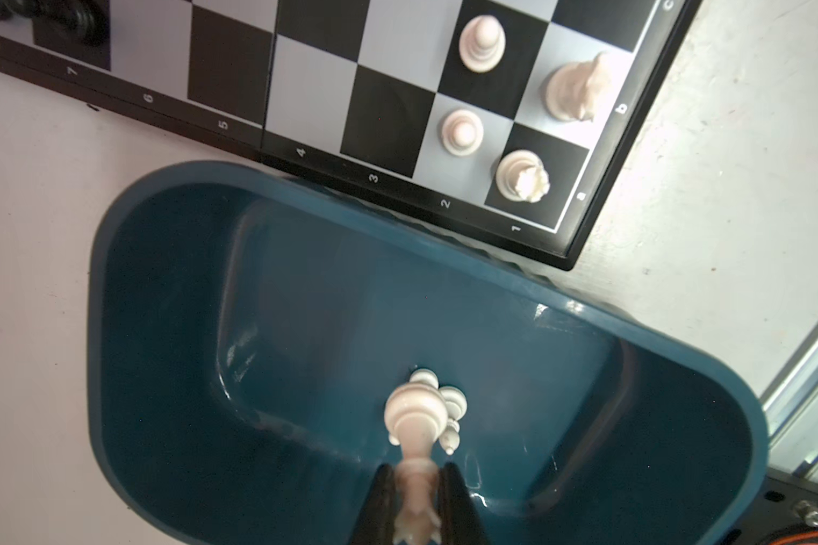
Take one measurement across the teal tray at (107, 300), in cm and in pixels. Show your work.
True span ≈ 24.5 cm
Opposite edges: (89, 304), (717, 540)
Span in the image = √((717 − 89)² + (540 − 304)²) = 671 px
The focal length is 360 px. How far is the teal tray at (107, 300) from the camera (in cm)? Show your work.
Distance = focal length × true span ÷ span in the image = 360 × 24.5 ÷ 671 = 13.1 cm
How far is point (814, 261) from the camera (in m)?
0.164
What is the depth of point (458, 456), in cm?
21.6
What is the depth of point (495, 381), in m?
0.196
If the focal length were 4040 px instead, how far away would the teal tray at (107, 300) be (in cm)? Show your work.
Distance = focal length × true span ÷ span in the image = 4040 × 24.5 ÷ 671 = 147.5 cm
